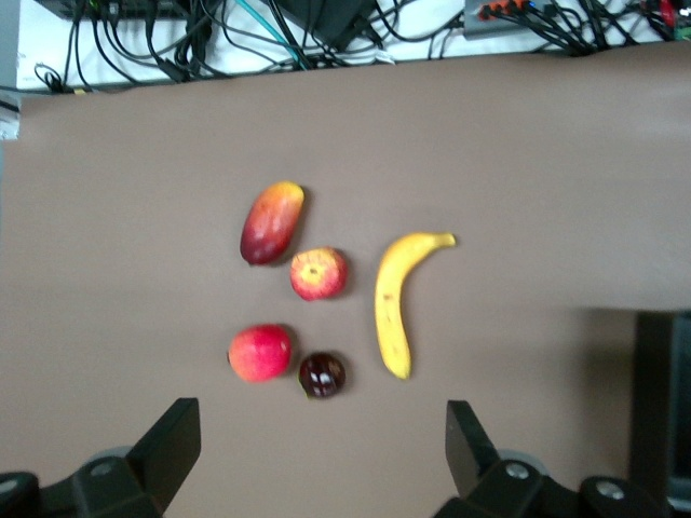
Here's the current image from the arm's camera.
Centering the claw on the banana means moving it 87 millimetres to the right and 49 millimetres up.
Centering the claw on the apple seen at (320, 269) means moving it 25 millimetres to the left and 25 millimetres up.
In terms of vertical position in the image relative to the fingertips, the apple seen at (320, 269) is further up.
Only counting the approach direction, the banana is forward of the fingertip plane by 357 millimetres.
